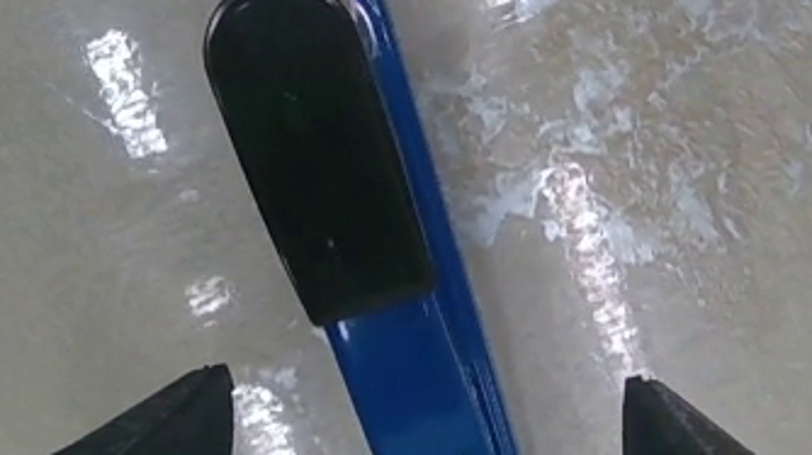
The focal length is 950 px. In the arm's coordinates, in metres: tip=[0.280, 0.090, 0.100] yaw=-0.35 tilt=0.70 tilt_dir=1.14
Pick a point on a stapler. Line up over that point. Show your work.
Stapler: pixel (416, 383)
Where the gripper would land: (420, 338)
Error right in the image ≈ -0.001 m
Error up in the image ≈ -0.010 m
Image right, in the arm's axes = (cos(yaw), sin(yaw)) = (cos(-0.35), sin(-0.35)) = (0.939, -0.343)
Image up, in the arm's axes = (-sin(yaw), cos(yaw)) = (0.343, 0.939)
Move = error right × image right + error up × image up = -0.001 × (0.939, -0.343) + (-0.010) × (0.343, 0.939) = (-0.004, -0.009) m
Goal = tip + move = (0.280, 0.090) + (-0.004, -0.009) = (0.276, 0.081) m
Length of the move = √((-0.004)² + (-0.009)²) = 0.010 m
Lined up before moving (within 0.02 m)? 0.010 < 0.02, so yes
